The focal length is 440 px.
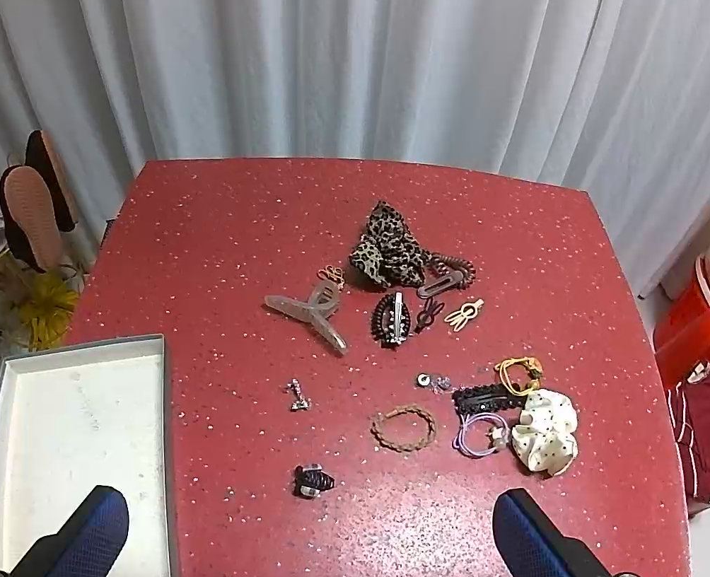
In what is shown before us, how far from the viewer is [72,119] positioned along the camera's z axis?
748 millimetres

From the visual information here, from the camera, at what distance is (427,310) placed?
19.31 inches

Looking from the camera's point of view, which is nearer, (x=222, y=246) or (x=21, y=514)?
(x=21, y=514)

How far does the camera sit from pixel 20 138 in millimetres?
741

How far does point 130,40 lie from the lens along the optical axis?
2.045ft

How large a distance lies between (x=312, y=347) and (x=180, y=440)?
16.6 centimetres

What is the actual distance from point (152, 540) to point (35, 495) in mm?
142

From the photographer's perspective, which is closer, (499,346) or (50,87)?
(499,346)

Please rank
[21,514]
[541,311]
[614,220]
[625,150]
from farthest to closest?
[614,220] > [625,150] > [541,311] > [21,514]

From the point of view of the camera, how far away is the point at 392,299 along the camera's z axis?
47.9 centimetres

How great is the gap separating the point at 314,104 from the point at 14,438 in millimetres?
739

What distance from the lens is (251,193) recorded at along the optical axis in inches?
23.71

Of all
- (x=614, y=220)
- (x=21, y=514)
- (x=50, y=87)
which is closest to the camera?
(x=21, y=514)

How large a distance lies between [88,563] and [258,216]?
0.535 meters

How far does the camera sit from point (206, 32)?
686 millimetres

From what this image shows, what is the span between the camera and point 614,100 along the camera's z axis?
0.696 m

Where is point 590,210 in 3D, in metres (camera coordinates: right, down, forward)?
(0.398, -0.146, 0.661)

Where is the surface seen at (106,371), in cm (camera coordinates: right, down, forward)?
(-26.6, 8.2, 40.9)

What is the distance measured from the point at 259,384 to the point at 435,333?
197 mm

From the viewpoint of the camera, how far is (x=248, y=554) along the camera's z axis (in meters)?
0.317

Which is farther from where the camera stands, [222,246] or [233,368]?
[222,246]

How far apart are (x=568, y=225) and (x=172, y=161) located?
63.1cm

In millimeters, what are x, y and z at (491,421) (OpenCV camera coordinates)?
(141, 130, 415)
